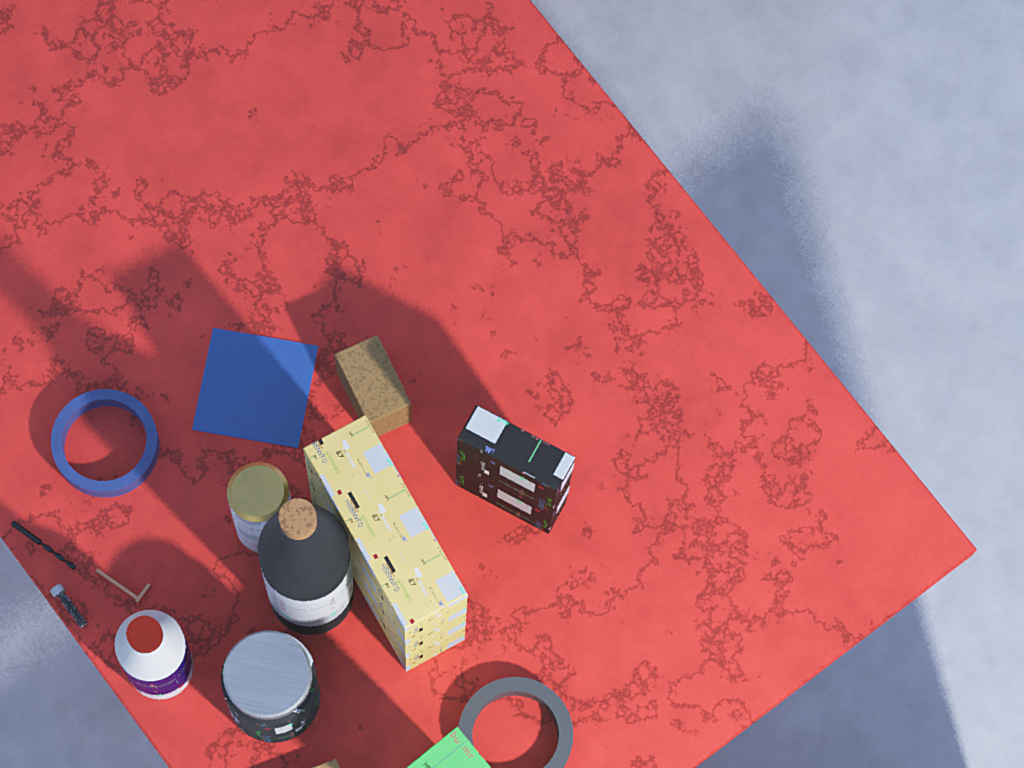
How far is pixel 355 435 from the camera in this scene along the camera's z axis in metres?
2.453

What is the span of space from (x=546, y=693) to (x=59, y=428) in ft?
1.630

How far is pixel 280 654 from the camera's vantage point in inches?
97.57

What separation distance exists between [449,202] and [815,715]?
97.9cm

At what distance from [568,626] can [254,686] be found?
0.309 meters

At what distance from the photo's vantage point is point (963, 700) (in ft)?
11.249

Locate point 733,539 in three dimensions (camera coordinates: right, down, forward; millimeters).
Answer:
(200, 140, 2646)

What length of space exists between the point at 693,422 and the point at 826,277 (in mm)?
930

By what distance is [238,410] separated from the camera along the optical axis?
266.3 centimetres

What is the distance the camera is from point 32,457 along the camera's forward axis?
2648 mm

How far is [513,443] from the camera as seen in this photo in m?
2.491

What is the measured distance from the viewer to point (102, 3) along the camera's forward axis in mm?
2769

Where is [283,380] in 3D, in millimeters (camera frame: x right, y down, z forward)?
(-208, -3, 2672)

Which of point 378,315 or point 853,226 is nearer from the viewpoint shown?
point 378,315

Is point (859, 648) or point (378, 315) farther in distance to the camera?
point (859, 648)

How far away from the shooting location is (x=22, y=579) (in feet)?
11.271

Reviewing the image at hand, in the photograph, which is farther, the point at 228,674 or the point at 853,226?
the point at 853,226
